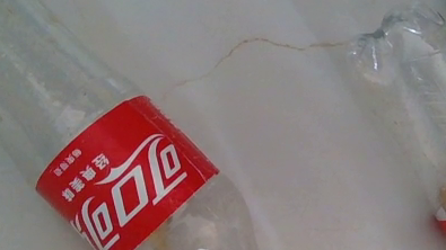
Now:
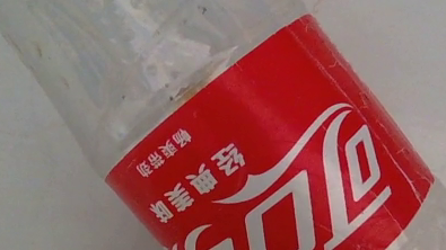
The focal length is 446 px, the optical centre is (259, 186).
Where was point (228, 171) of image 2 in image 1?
[101, 167]
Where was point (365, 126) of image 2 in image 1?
[171, 145]
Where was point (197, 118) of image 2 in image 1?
[83, 143]
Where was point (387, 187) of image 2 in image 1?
[185, 172]
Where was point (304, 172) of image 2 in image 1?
[139, 165]
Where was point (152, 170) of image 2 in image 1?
[62, 171]
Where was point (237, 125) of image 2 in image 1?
[104, 145]
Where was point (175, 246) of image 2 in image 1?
[76, 214]
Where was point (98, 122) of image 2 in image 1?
[32, 152]
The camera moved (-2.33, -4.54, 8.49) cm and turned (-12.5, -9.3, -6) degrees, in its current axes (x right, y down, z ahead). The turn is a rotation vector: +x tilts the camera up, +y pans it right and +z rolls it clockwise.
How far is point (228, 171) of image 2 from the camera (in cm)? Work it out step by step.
In image 1: (101, 167)
Lens distortion: small
With the camera's turn undone = (101, 167) rotated by (12.5, 9.3, 6) degrees = (182, 57)
Shift in y = 57 - 171 = -114 px
Pixels from centre = 57 - 186 = -129 px
Depth = (focal length × move down - pixels from centre × move ahead) / shift = (446 × (-4.54) - (-129) × 8.49) / (-114) = (-2024.84 - (-1095.21)) / (-114) = -929.63 / (-114) = 8.2 cm
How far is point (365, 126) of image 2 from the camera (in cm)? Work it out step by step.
In image 1: (171, 145)
Lens distortion: small
With the camera's turn undone = (171, 145) rotated by (12.5, 9.3, 6) degrees = (252, 39)
Shift in x = 252 - 365 = -113 px
Pixels from centre = 252 - 259 = -7 px
Depth = (focal length × move right - pixels from centre × move ahead) / shift = (446 × (-2.33) - (-7) × 8.49) / (-113) = (-1039.18 - (-59.43)) / (-113) = -979.75 / (-113) = 8.7 cm
